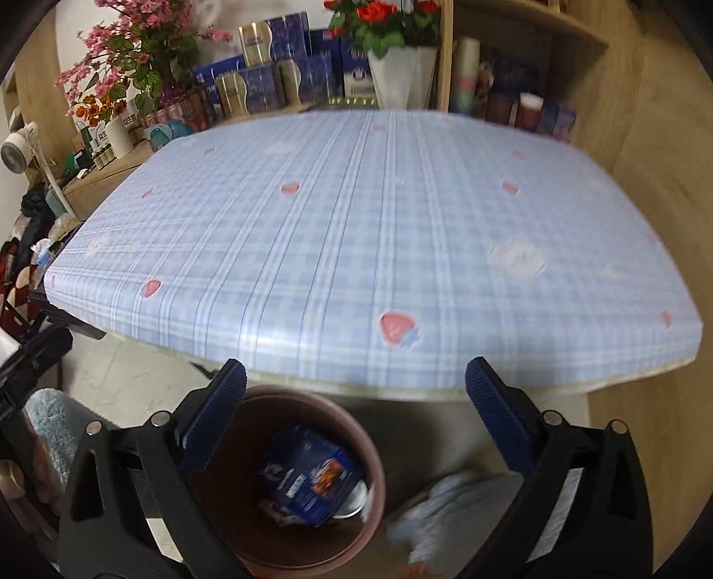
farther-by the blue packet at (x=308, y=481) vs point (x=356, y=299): 132 mm
